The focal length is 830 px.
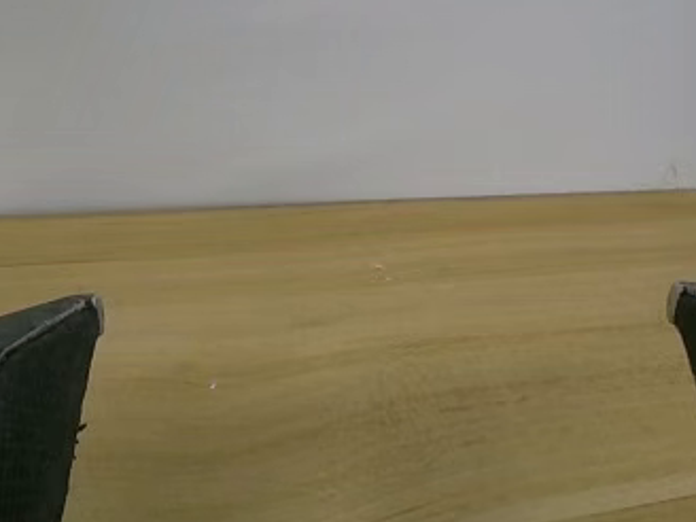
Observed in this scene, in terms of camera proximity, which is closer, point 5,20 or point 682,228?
point 5,20

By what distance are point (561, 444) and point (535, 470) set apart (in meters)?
0.012

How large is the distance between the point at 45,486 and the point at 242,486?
10.0 centimetres

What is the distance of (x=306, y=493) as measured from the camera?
0.596ft

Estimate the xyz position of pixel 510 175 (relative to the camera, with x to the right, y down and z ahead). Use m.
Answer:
(0.051, -0.027, 0.267)

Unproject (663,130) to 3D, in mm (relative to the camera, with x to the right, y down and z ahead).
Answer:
(102, -42, 273)

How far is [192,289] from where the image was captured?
21.0 centimetres

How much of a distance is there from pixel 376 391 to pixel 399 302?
0.031 meters

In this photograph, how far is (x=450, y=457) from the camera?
0.651 ft

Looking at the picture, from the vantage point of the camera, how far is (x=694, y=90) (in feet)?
0.860

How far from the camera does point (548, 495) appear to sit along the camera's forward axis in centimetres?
19.9

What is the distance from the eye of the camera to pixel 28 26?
7.05 inches

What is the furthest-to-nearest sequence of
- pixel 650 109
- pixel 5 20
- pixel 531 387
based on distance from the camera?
pixel 650 109 → pixel 531 387 → pixel 5 20

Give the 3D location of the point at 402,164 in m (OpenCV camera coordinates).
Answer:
(0.016, -0.029, 0.249)

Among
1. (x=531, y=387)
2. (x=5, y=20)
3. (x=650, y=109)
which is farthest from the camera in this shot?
(x=650, y=109)

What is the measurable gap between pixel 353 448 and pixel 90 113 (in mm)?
103

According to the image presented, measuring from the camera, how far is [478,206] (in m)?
0.261

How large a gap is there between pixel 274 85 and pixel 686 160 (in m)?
0.154

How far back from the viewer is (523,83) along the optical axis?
239 mm

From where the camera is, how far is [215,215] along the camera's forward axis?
22.7 cm

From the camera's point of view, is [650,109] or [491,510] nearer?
[491,510]

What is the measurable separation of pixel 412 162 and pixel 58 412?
0.175 metres
